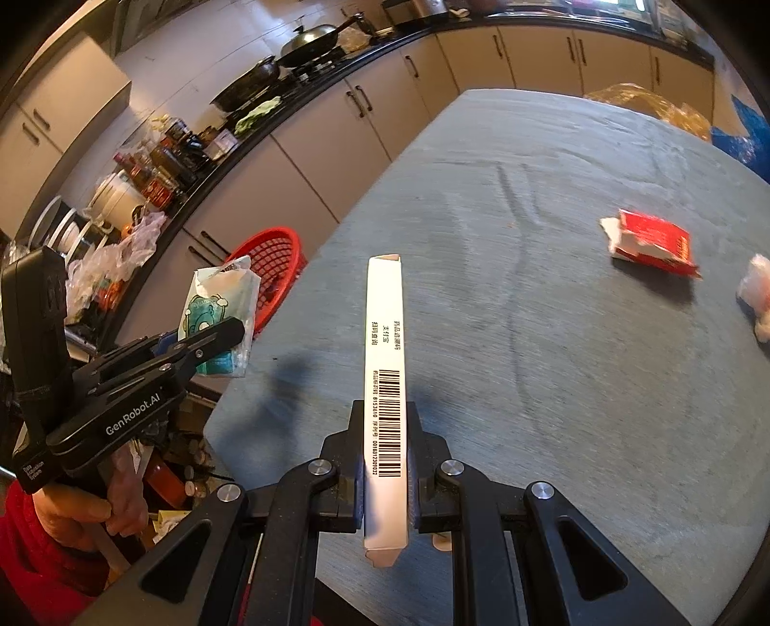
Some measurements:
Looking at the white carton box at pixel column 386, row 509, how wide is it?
approximately 0.014 meters
